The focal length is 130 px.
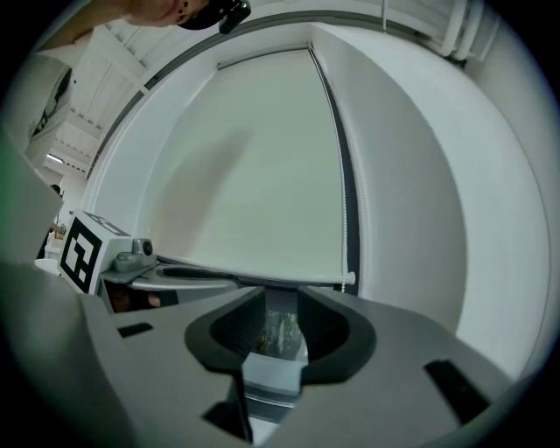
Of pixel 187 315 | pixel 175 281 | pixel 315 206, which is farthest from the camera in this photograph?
pixel 315 206

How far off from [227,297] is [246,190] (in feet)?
0.918

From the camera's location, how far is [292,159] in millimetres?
317

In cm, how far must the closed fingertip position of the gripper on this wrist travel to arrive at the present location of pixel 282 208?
20.3

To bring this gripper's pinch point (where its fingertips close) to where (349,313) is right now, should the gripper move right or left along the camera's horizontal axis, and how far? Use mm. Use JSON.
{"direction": "right", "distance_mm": 43}

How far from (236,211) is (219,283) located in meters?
0.211

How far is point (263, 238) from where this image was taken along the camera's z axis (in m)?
0.285

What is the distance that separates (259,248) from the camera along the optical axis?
0.282m

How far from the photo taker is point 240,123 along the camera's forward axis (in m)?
0.386

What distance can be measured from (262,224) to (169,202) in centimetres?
35.8

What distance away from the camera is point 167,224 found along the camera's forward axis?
358 mm

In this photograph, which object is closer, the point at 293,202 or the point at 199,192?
the point at 293,202

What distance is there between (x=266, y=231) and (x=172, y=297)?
21.3 cm

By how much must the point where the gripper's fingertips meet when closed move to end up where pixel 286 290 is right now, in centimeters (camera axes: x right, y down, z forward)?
(2.4, 12.5, 21.1)

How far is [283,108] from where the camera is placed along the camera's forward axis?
370mm

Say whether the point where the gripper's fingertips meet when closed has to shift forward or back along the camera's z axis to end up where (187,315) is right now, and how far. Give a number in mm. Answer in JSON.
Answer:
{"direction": "back", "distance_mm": 58}

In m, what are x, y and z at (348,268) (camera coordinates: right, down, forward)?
(0.147, 0.101, 0.256)

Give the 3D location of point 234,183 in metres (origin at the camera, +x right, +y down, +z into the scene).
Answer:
(-0.119, -0.099, 0.331)

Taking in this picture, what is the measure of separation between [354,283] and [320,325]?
22.3 centimetres

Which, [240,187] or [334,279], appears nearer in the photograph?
[334,279]

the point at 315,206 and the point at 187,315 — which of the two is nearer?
the point at 187,315

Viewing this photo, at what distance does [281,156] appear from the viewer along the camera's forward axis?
324 millimetres

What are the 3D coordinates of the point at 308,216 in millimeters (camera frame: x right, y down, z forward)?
(61, -10, 279)

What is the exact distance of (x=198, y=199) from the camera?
13.66 inches

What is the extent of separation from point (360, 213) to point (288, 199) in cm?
16.6

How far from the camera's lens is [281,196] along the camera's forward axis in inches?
11.78

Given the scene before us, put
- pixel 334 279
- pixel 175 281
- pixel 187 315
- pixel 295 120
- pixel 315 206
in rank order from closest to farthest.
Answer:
pixel 187 315, pixel 175 281, pixel 334 279, pixel 315 206, pixel 295 120
